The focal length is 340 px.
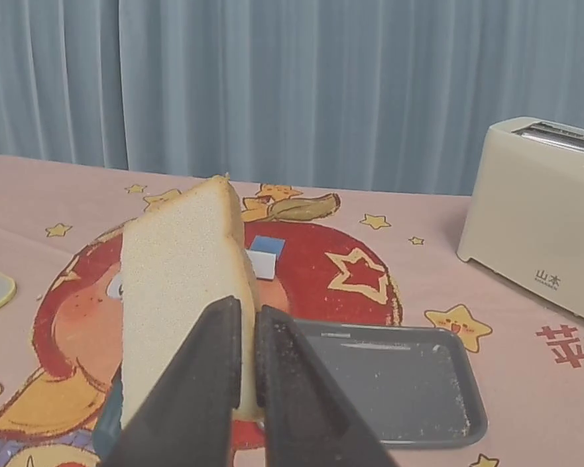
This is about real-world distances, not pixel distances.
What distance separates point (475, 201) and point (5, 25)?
65.34 inches

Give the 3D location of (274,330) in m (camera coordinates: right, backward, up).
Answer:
(-0.004, -0.087, -0.024)

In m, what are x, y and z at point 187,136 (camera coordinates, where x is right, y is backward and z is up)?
(-0.337, -1.052, 0.305)

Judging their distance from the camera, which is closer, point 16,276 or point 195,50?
point 16,276

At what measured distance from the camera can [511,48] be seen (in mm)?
778

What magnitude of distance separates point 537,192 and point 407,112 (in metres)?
0.714

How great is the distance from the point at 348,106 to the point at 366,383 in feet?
2.756

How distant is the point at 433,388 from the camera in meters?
0.261

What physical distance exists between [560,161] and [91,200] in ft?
1.994

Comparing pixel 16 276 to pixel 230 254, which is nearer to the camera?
pixel 230 254

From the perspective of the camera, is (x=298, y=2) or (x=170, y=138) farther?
(x=170, y=138)

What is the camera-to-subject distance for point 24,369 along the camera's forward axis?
236mm

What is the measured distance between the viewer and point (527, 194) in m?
0.314

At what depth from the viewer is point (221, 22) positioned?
893 mm

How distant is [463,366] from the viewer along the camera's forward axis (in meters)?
0.268

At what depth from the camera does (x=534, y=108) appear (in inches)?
33.90

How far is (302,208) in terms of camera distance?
1.682 ft

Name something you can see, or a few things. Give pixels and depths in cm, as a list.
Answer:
- bread slice [181,293]: 10.3 cm
